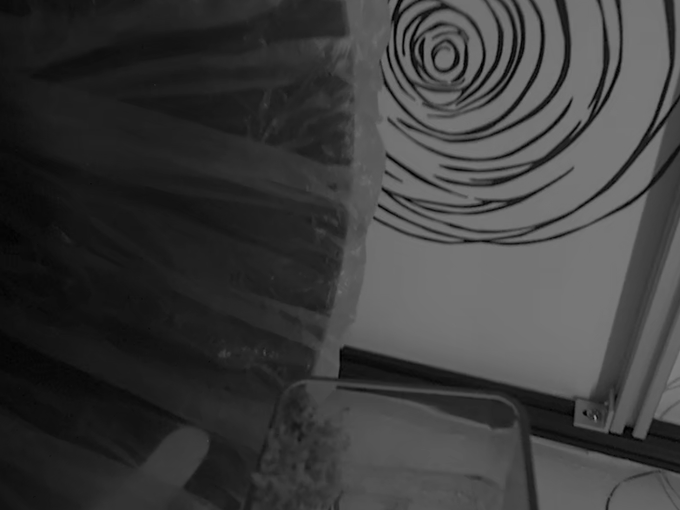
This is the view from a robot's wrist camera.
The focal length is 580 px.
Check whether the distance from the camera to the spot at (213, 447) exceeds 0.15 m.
Yes.
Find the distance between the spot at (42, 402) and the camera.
0.204 m.
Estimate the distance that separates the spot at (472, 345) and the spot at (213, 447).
0.383 m.
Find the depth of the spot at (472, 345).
0.542 m.
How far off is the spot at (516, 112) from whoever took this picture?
0.398 m.
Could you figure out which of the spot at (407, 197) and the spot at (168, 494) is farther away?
The spot at (407, 197).
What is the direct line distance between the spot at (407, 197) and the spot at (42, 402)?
0.327 m.
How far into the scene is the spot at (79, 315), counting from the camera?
0.234 m.
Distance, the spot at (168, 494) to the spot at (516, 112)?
0.323 m.
